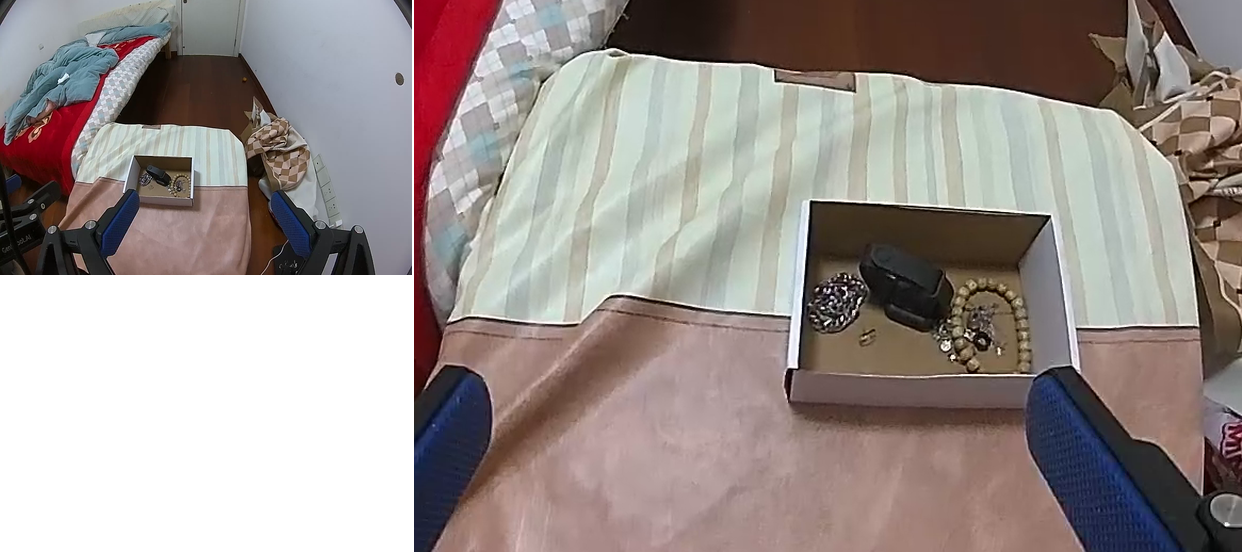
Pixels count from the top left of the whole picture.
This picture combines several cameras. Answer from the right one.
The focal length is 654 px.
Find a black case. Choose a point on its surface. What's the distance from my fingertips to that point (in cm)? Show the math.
Where the fingertips would meet: at (754, 349), depth ≈ 13.1 cm
Black case: at (902, 278), depth ≈ 42.1 cm
Forward = object depth − fingertip depth = 42.1 − 13.1 = 29.0 cm
Right of the fingertips ≈ 9.7 cm
Down from the fingertips ≈ 3.1 cm
Straight-line distance = √(forward² + right² + down²) = √(29.0² + 9.7² + 3.1²) = 30.7 cm
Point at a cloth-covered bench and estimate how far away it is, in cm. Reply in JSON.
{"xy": [708, 502], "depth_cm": 38.2}
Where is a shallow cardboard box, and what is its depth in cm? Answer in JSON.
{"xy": [1055, 299], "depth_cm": 39.9}
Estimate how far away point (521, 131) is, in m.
0.561
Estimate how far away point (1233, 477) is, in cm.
63.0
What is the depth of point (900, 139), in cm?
54.7
